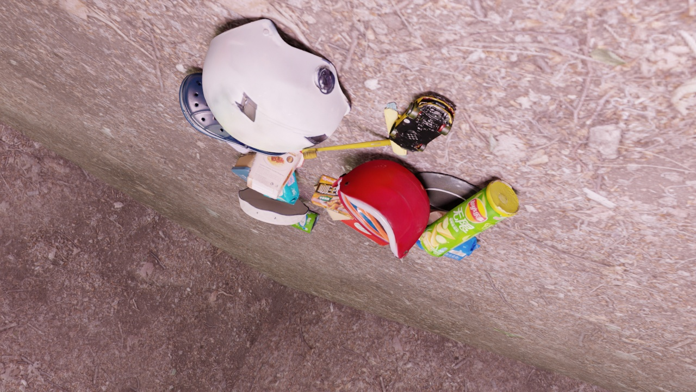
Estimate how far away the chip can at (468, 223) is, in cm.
96.9
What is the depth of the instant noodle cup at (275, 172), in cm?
114.6
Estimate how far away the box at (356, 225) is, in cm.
143.4
